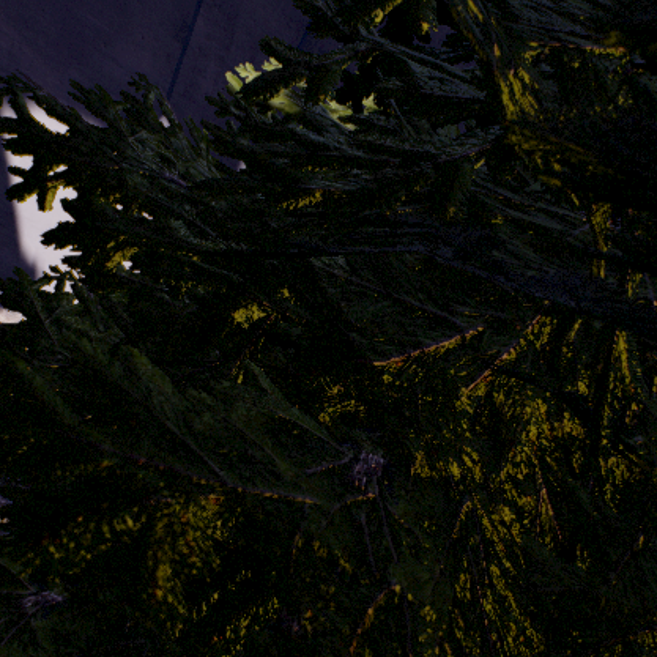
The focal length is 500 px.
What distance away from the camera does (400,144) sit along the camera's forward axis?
4.39 feet

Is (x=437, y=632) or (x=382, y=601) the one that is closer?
(x=382, y=601)

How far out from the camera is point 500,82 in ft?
2.28

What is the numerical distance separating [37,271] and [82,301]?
361 centimetres

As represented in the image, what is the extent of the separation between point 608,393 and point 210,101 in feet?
7.99

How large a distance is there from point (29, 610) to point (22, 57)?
5401mm

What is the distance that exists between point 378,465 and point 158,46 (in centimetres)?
550

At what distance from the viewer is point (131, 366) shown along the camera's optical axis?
2.35 feet

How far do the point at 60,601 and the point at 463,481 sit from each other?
1358mm

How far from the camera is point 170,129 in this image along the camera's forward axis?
2.57 m

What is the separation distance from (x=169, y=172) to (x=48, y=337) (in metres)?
1.11

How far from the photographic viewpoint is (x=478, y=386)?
4.21 feet

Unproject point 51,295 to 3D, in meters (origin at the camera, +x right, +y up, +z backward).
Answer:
(-1.53, 0.17, -2.83)

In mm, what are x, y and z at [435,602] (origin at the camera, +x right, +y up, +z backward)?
(164, -421, -730)

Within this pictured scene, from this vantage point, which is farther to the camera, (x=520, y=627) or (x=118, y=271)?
(x=118, y=271)

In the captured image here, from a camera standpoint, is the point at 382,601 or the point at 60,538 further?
the point at 382,601

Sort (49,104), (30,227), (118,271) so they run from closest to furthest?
1. (49,104)
2. (118,271)
3. (30,227)

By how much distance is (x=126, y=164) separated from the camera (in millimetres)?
2076

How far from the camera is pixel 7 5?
4.93 metres

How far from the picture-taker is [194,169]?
2573 mm

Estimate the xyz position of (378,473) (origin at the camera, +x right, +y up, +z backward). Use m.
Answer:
(0.09, -0.26, -0.86)

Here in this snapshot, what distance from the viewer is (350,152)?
1.82 m

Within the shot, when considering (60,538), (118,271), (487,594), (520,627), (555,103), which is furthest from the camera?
(118,271)
